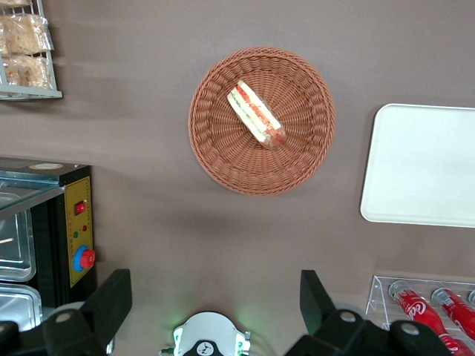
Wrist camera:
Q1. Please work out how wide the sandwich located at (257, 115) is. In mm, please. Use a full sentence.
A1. The span of the sandwich located at (257, 115) from edge to edge is 52 mm.

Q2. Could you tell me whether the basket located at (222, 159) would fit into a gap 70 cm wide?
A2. Yes

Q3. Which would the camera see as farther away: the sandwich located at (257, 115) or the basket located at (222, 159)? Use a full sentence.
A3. Of the two, the sandwich located at (257, 115) and the basket located at (222, 159), the farther is the basket.

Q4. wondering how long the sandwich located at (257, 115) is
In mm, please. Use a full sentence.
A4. The real-world length of the sandwich located at (257, 115) comes to approximately 151 mm.

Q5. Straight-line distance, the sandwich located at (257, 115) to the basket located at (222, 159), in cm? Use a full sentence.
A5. The sandwich located at (257, 115) and the basket located at (222, 159) are 14.6 cm apart.

